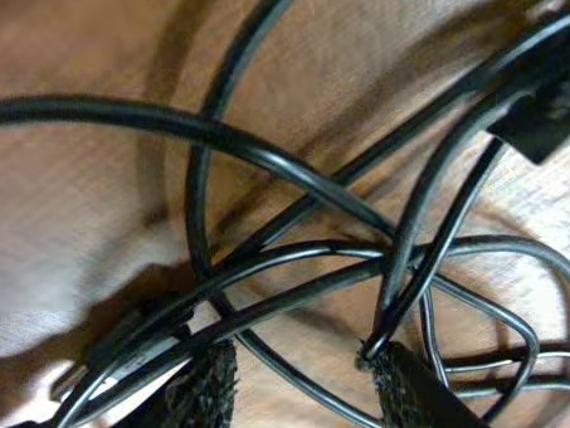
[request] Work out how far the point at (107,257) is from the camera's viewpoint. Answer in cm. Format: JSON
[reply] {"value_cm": 8.5}
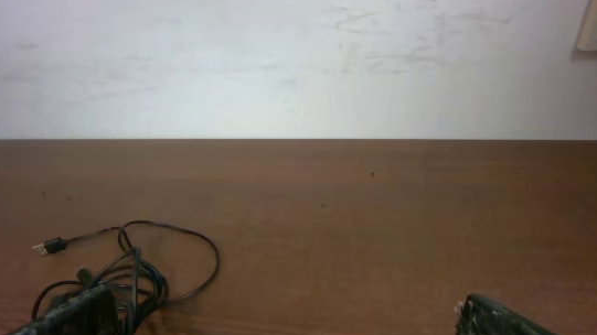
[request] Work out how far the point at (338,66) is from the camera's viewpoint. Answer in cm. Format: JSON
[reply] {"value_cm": 57.7}
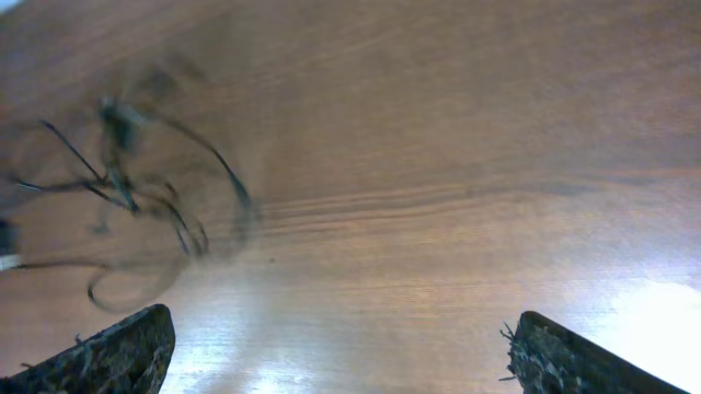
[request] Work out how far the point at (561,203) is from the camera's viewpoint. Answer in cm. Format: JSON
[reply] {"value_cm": 30.8}
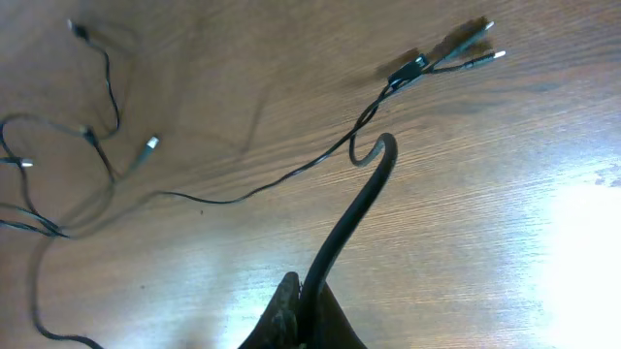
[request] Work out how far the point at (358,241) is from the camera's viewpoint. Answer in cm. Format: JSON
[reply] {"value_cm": 33.9}
